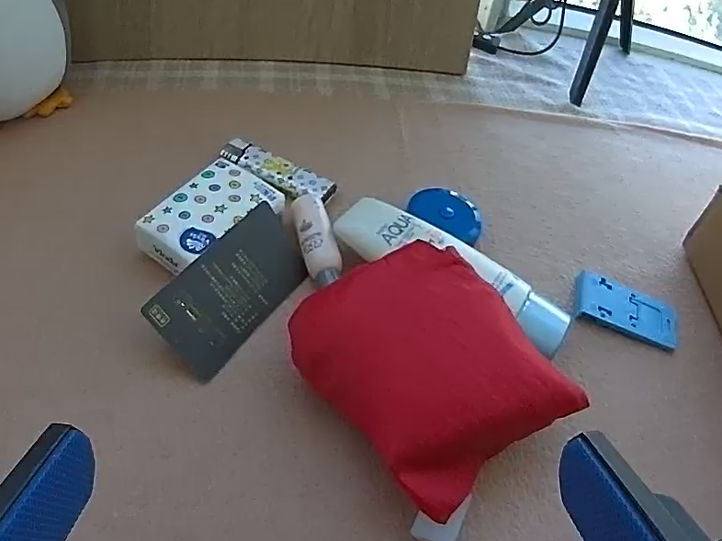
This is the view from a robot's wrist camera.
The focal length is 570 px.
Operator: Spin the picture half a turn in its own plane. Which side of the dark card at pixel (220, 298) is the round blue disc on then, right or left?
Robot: Left.
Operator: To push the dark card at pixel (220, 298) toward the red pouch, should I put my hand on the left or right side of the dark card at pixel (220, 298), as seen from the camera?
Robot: Left.
